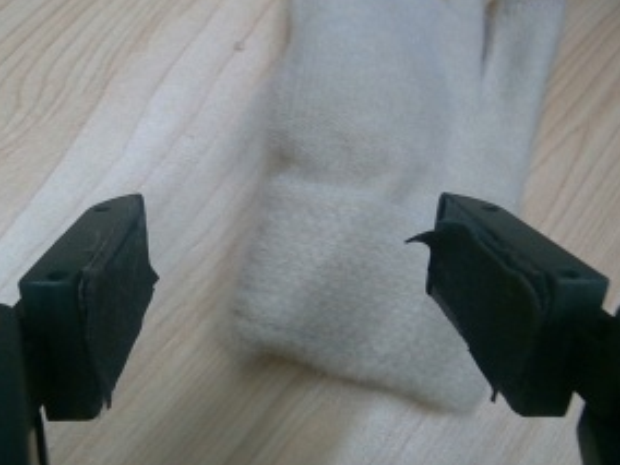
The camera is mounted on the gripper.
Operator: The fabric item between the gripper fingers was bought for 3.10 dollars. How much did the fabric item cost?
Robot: 3.10 dollars
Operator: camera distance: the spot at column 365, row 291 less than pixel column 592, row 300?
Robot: Nope.
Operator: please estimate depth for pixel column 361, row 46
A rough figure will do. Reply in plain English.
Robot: Looks like 163 millimeters.
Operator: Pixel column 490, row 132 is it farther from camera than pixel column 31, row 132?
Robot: Yep.
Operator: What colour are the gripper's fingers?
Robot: Black
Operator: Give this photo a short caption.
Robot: Fabric item between two gripper fingers
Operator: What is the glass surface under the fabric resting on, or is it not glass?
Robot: It isn't glass; it has a wood-grain look
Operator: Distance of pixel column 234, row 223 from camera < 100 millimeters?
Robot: Nope.
